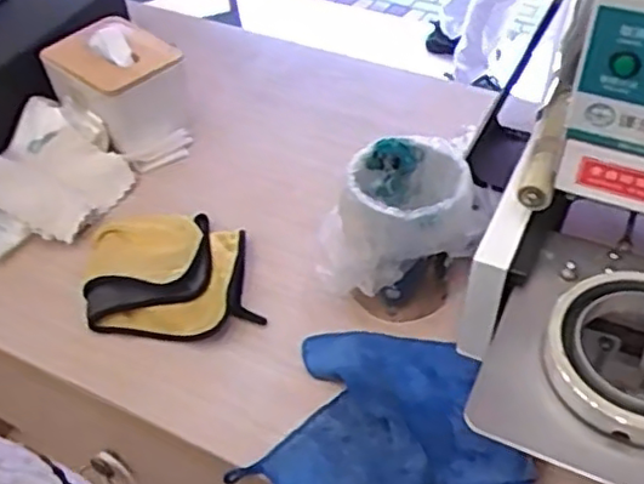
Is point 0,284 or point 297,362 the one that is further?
point 0,284

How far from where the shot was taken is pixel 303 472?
615mm

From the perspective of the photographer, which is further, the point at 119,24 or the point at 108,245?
the point at 119,24

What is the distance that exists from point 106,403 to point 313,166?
1.261ft

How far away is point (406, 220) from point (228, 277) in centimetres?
20.7

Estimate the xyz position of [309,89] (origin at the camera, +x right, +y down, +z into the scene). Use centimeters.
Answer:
(-1.7, -20.8, 99.7)

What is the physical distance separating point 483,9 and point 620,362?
174.3 cm

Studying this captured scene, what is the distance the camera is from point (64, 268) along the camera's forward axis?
760 millimetres

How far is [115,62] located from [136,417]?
1.449 feet

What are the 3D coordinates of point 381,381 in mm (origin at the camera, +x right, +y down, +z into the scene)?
(53, 125, 660)

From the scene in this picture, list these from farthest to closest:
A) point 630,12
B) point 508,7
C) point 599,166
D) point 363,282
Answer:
point 508,7 → point 363,282 → point 599,166 → point 630,12

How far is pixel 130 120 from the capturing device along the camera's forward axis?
860mm

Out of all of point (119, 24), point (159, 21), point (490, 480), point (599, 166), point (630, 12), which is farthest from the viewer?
point (159, 21)

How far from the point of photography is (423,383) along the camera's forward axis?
2.176 feet

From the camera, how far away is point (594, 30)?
1.422 ft

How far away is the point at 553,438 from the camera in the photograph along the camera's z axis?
18.04 inches

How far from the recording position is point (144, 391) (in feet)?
2.228

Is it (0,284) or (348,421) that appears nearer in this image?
(348,421)

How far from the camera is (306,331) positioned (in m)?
0.713

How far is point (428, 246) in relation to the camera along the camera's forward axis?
0.637 meters

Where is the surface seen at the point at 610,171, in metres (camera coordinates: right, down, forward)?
(0.194, -0.047, 0.496)

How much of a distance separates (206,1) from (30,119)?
1.575 m

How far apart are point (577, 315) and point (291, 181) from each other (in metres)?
0.445
